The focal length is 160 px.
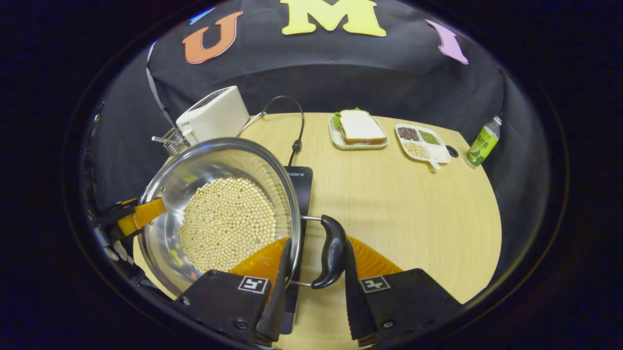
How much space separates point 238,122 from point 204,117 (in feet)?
0.498

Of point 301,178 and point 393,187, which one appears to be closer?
point 301,178

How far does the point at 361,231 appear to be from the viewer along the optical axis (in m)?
0.253

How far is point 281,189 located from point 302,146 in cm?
25.3

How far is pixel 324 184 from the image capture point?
1.050ft

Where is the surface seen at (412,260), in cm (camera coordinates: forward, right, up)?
(20.3, 17.8, -16.5)

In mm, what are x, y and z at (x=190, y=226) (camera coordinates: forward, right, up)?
(200, -215, -95)

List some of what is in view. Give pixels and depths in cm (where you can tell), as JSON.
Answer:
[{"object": "cooktop", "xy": [301, 182], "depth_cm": 26.3}, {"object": "sandwich plate", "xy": [359, 129], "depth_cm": 36.5}, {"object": "black cable", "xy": [297, 146]}, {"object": "green bottle", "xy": [483, 141]}, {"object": "pot", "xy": [170, 180]}]

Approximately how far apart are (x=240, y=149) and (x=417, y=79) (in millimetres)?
660

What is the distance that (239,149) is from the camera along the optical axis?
199 millimetres

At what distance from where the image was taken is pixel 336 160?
35.8 centimetres

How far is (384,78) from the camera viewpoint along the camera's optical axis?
42.1cm

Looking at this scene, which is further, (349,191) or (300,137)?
(300,137)

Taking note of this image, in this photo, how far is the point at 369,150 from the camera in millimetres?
371

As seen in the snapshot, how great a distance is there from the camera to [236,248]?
18.7 cm

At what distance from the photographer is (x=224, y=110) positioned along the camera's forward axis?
1.120 feet

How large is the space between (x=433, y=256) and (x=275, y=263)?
11.53 inches

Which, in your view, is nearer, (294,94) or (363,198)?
(363,198)
